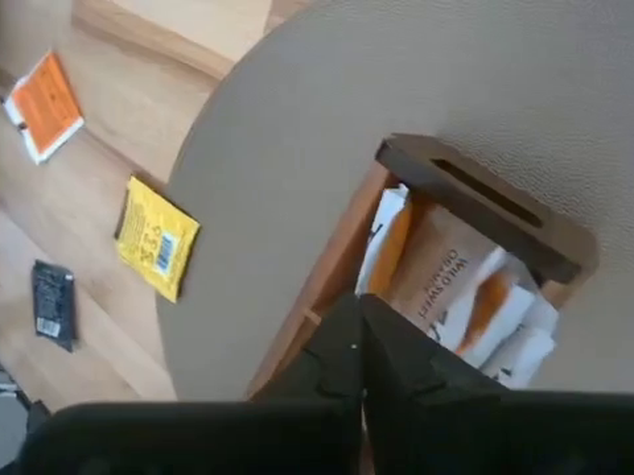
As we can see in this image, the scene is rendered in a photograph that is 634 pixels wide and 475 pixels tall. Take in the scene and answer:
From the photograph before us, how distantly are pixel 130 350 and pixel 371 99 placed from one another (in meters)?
0.280

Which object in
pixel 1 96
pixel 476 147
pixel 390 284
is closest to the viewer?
pixel 390 284

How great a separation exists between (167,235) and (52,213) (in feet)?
0.521

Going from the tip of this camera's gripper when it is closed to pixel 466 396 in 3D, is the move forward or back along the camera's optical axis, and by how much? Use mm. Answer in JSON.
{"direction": "back", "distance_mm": 50}

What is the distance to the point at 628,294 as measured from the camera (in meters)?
0.164

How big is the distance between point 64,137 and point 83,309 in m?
0.148

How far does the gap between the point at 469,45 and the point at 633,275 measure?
11.2 cm

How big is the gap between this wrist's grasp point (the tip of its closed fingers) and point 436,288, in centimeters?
4.3

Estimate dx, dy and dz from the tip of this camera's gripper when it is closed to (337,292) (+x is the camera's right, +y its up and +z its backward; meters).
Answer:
(-0.002, -0.005, -0.075)

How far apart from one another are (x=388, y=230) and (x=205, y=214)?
6.37 inches

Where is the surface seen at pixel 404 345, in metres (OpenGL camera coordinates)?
(0.016, -0.019, -0.076)

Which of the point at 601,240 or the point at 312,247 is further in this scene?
the point at 312,247

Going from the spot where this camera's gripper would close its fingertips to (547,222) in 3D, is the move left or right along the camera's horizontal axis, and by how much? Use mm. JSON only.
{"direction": "right", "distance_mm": 68}

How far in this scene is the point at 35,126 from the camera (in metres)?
0.357

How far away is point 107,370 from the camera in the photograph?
374mm

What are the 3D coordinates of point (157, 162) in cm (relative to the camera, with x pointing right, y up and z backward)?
(-10.8, 5.1, -29.1)

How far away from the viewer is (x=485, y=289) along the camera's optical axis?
127 mm

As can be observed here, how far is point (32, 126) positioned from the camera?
0.358 meters

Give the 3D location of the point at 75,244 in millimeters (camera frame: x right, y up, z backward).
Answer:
(-205, -6, -363)

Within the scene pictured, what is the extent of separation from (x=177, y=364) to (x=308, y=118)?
210mm

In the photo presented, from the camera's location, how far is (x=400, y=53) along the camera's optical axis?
19.3 cm

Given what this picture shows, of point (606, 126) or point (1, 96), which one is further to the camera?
point (1, 96)

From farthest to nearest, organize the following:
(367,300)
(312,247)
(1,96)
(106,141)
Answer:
(1,96), (106,141), (312,247), (367,300)

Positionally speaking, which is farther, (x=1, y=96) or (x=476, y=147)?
(x=1, y=96)

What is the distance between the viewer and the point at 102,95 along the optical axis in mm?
309

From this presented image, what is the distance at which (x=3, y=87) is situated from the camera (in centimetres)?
37.9

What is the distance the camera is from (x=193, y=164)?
0.273 meters
